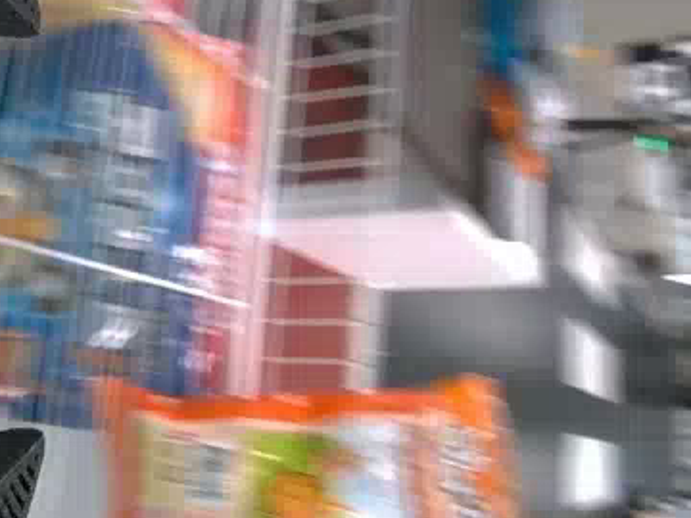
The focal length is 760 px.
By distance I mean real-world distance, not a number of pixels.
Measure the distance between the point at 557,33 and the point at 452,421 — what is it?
148.9 cm

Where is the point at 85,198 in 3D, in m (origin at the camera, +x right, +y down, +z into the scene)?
(-0.167, -0.039, 0.486)

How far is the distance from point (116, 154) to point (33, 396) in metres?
0.161

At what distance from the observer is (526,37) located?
1.556m

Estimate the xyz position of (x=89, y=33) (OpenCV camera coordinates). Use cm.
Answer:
(-17.2, -15.2, 50.0)

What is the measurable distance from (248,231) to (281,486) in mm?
200

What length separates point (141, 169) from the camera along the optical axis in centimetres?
48.8

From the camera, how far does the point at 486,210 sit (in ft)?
5.363

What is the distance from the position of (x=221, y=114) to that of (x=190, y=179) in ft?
0.170

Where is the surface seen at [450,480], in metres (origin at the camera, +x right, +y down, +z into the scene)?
(0.056, 0.118, 0.407)

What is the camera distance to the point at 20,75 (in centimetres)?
50.2

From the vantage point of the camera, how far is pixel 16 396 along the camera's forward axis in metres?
0.473

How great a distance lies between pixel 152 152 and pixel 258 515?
0.240m

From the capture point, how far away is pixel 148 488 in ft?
1.275

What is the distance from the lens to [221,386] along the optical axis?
1.661ft

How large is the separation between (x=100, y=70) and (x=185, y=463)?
263mm

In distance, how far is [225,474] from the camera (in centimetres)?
38.6

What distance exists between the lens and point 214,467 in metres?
0.387
